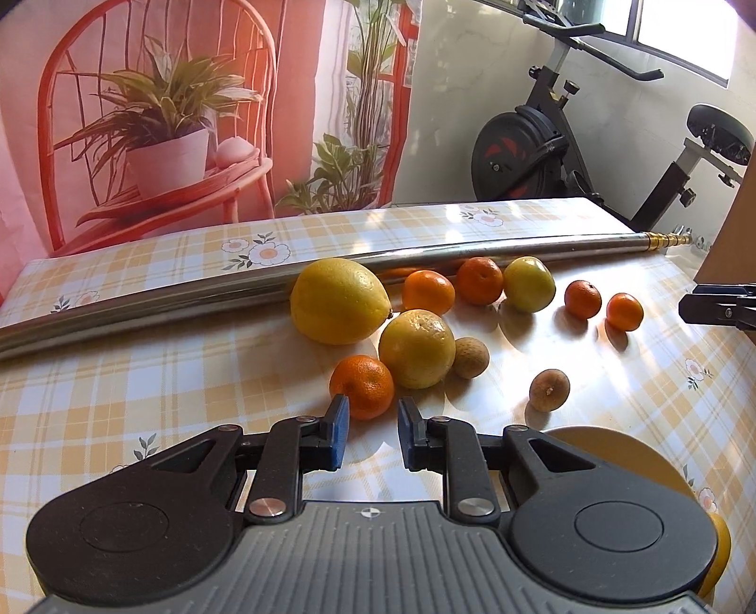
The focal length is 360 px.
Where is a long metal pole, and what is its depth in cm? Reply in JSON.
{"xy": [261, 286], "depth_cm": 24.0}
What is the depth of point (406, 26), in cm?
66.5
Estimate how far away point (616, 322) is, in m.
0.27
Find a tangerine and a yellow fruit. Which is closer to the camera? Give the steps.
Tangerine: at (363, 378), depth ≈ 18.3 cm
Yellow fruit: at (339, 303), depth ≈ 20.5 cm
Depths: 18.3 < 20.5
Closer: tangerine
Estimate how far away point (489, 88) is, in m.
1.21
